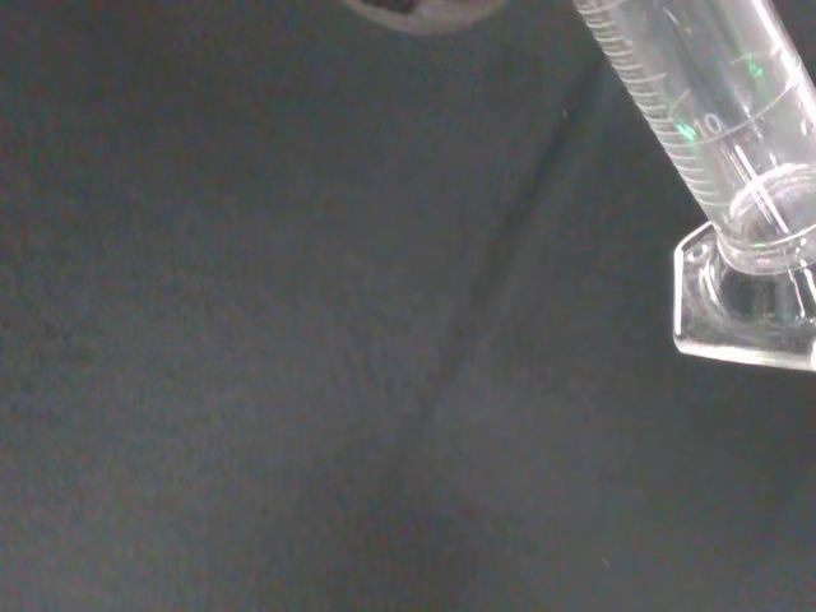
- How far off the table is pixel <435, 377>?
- 0.0 centimeters
